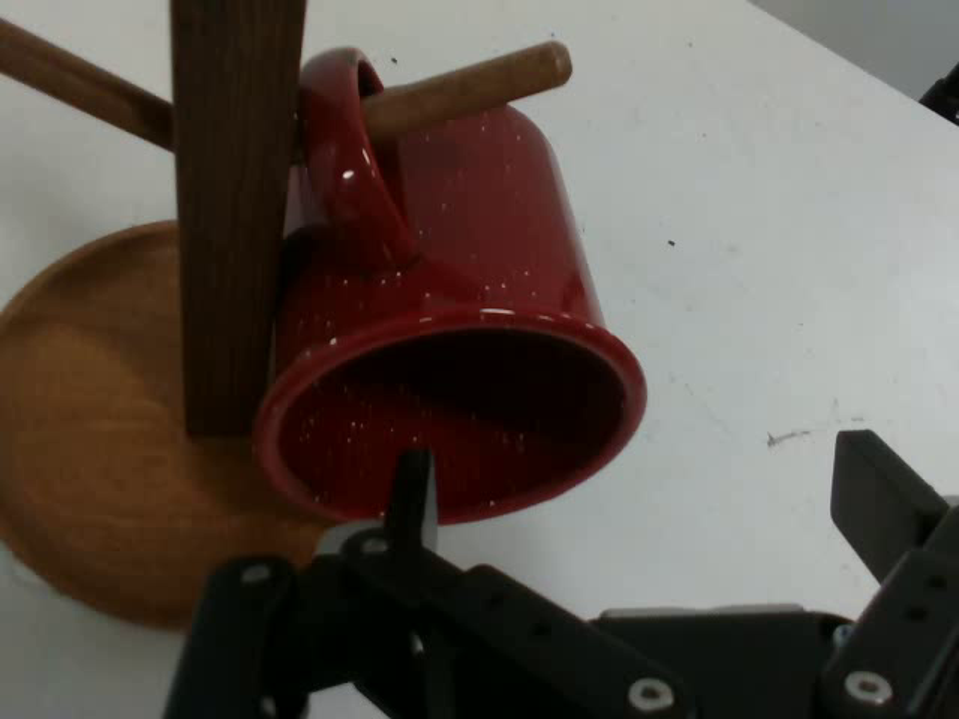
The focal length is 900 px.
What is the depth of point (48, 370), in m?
0.287
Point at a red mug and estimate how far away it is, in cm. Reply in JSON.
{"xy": [441, 321], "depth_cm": 19.4}
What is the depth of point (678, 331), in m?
0.383
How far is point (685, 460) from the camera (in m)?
0.350
